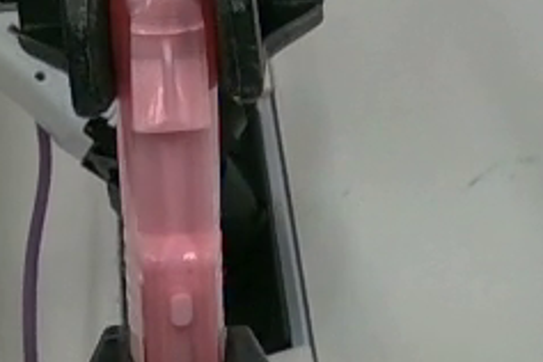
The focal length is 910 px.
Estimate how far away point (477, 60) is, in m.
0.587
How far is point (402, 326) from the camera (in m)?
0.514
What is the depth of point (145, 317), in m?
0.118
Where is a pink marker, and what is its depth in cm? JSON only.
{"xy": [163, 14], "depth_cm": 10.5}
